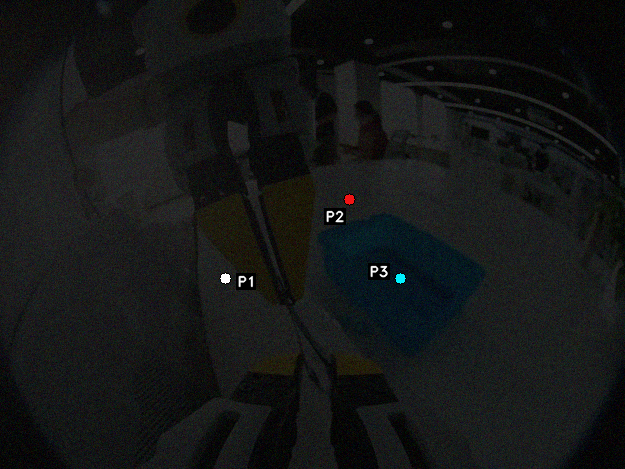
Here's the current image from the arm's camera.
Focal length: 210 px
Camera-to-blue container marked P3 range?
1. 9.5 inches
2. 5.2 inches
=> 1
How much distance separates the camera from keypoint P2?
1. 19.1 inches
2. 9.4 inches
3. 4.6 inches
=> 1
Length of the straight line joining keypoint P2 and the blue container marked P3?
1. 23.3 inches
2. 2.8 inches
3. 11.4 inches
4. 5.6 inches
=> 3
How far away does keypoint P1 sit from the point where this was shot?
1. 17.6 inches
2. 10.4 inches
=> 2
